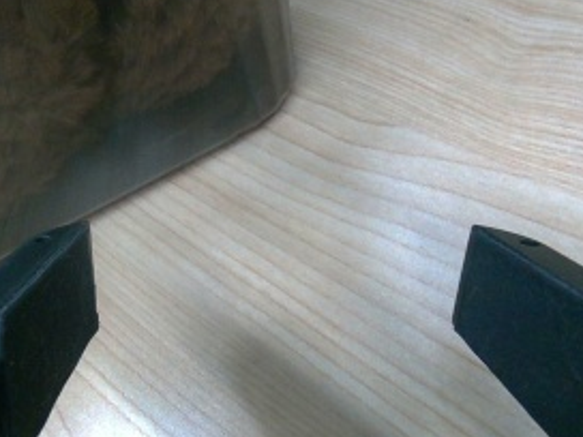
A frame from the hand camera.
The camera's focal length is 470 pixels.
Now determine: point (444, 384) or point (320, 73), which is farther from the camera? point (320, 73)
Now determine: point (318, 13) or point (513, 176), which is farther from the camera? point (318, 13)
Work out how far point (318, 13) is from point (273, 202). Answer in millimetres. approx. 93 millimetres
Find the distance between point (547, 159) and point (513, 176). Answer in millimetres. approx. 11 millimetres
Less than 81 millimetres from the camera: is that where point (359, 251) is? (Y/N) N
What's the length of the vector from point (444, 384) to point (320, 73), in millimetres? approx. 117 millimetres
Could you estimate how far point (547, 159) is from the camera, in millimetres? approx. 144 millimetres
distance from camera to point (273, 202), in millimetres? approx. 155 millimetres
